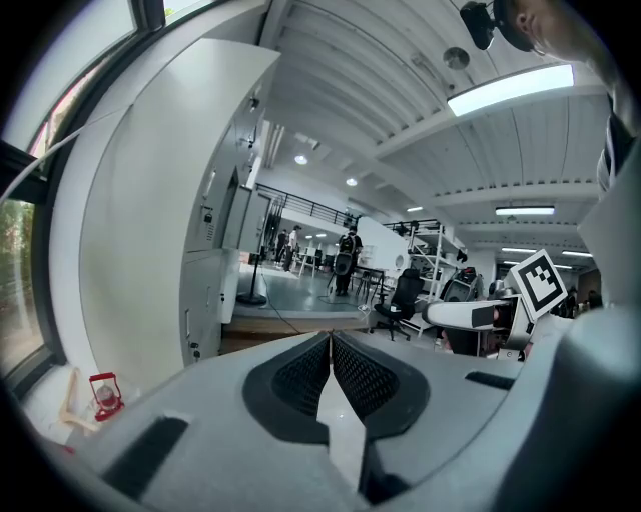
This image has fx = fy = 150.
### Do you think the point at (x=216, y=325) or the point at (x=209, y=161) is closer to the camera?
The point at (x=209, y=161)

### What's the z-distance of the point at (x=428, y=276) from the camera?
2.67 meters

### Tell me the distance from the viewpoint to the point at (x=318, y=316).
2.03 meters

### How much distance separates the camera from the point at (x=256, y=246)?
0.99 meters

### Which is the far one, the point at (x=384, y=329) or the point at (x=354, y=152)?
The point at (x=384, y=329)

### dist the point at (x=256, y=246) to the point at (x=216, y=325)?
0.64 meters

